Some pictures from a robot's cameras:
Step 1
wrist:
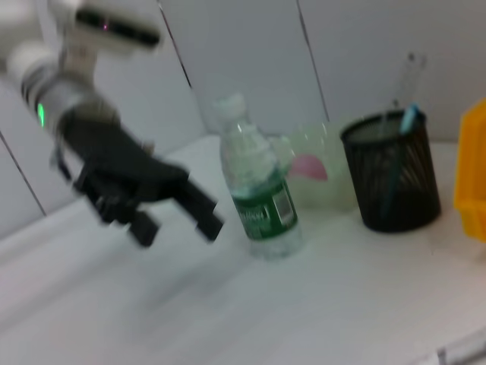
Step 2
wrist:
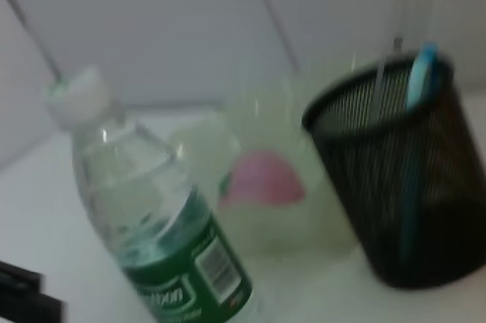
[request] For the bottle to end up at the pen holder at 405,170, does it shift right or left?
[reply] right
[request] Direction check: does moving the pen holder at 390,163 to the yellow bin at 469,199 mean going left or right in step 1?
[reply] right
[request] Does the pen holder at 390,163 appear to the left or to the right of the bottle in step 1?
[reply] right
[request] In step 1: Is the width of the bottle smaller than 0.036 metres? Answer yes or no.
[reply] no
